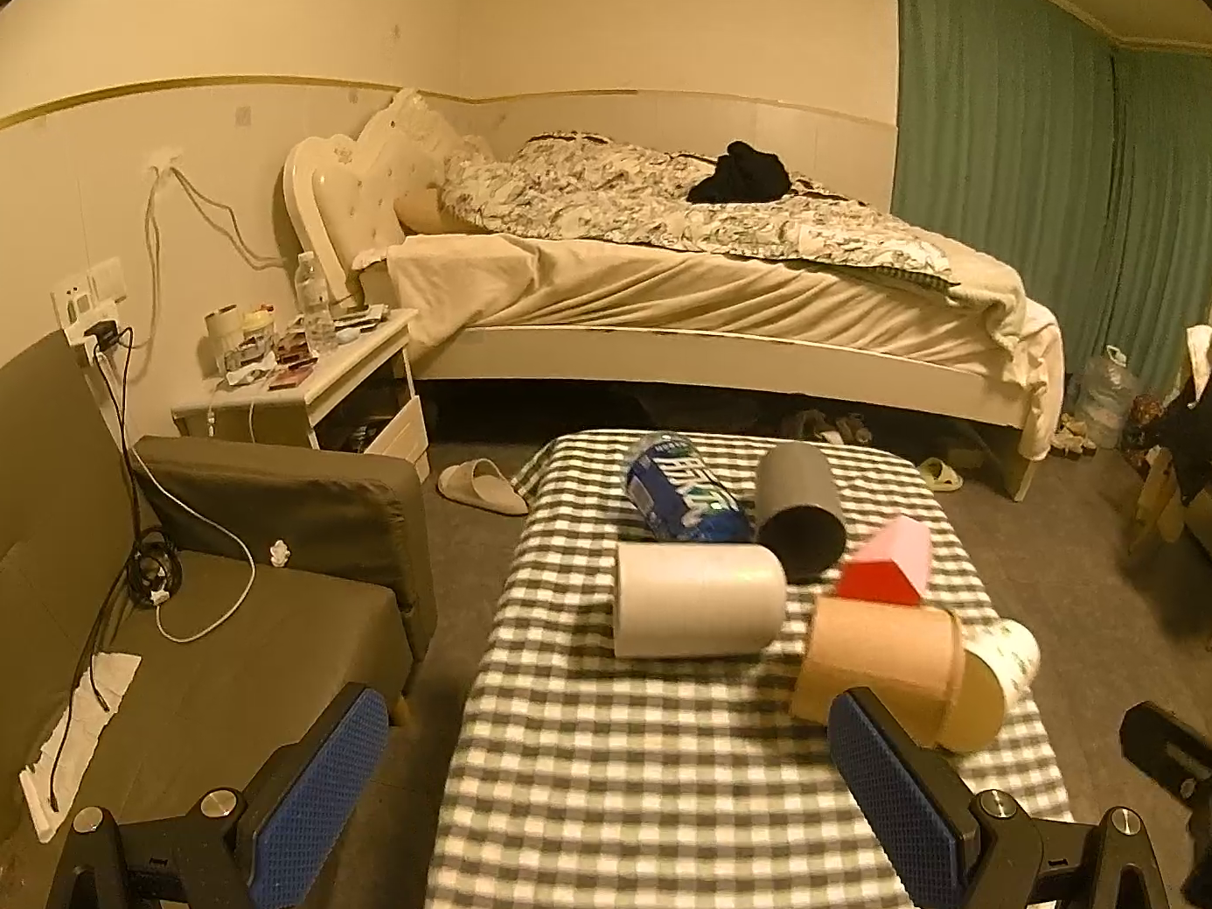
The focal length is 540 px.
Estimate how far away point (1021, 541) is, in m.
1.201
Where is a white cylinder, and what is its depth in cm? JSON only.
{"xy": [686, 599], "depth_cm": 30.4}
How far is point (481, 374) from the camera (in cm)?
131.7
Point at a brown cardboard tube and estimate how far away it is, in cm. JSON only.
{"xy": [905, 654], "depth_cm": 24.8}
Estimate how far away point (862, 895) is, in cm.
21.4
